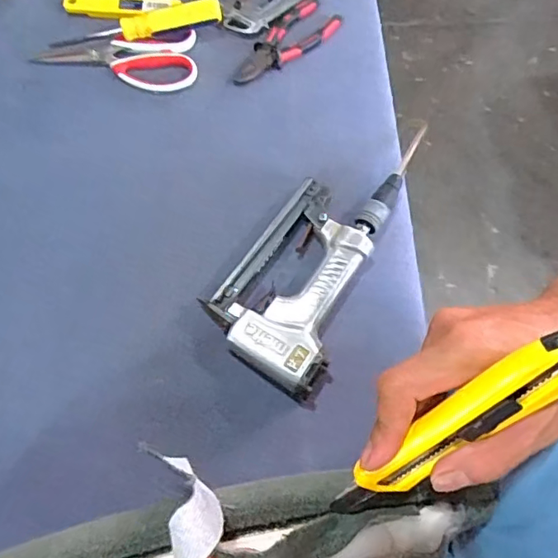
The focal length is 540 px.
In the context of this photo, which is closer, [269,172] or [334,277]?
[334,277]

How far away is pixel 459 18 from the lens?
1.67 metres

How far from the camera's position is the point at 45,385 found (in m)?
0.51

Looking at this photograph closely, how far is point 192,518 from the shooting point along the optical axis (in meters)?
0.24

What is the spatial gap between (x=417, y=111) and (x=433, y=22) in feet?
1.09

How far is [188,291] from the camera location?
0.55 m

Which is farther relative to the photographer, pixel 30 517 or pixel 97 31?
pixel 97 31

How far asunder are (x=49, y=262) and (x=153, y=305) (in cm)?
11.8

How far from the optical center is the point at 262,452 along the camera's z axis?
19.71 inches

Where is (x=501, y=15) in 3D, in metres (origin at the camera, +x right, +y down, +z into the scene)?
(0.696, -0.825, 1.692)

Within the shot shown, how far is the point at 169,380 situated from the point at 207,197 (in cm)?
19.8

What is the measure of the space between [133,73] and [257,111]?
0.483ft

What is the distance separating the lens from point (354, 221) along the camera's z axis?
22.32 inches

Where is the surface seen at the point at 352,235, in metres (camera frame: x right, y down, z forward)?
(0.074, -0.043, 0.543)

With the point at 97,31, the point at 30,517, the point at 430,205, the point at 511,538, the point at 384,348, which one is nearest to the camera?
the point at 511,538

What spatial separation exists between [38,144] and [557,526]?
0.58 metres

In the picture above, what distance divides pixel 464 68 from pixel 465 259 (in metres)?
0.61

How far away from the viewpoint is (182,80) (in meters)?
0.61

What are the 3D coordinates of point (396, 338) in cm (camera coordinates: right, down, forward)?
(12.1, 6.2, 55.8)

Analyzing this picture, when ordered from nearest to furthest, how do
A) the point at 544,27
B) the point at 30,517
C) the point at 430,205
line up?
the point at 30,517 → the point at 430,205 → the point at 544,27

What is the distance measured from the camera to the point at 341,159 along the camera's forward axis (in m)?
0.62

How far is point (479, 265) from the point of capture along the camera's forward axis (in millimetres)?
1402

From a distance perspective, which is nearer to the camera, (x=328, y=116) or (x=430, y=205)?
(x=328, y=116)
